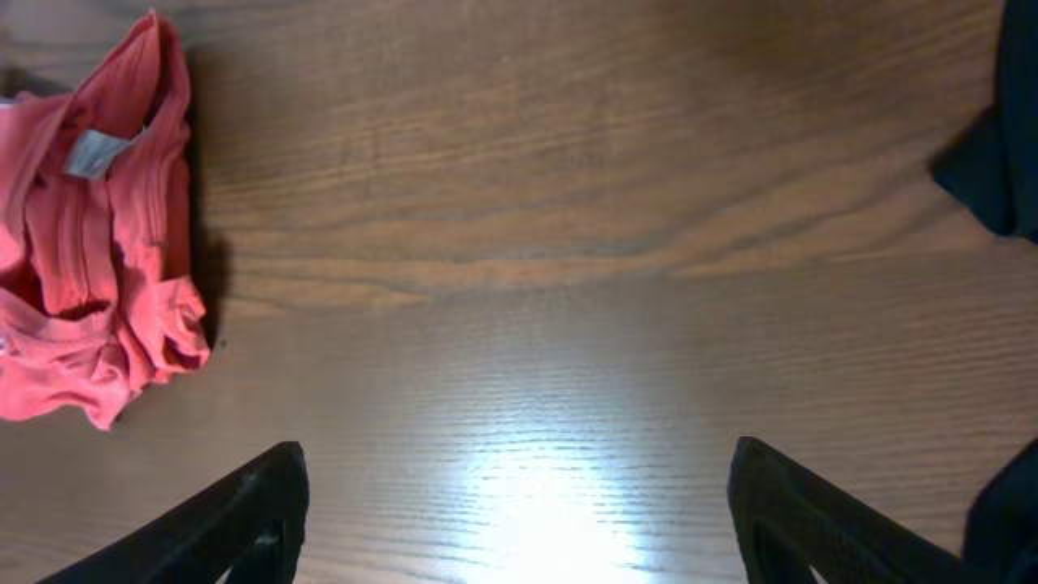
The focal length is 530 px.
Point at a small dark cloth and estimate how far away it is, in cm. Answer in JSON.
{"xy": [1004, 132], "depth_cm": 23.3}
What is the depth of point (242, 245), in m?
0.357
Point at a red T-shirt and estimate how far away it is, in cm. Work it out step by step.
Position in the image: (90, 244)
Edge pixels: (104, 59), (104, 429)
Span in pixels = 429 − 59 = 370 px
Real span ≈ 24.4 cm
Depth = focal length × real span / span in pixels = 530 × 24.4 / 370 = 35.0 cm
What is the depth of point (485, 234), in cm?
30.9
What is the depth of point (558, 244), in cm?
29.8
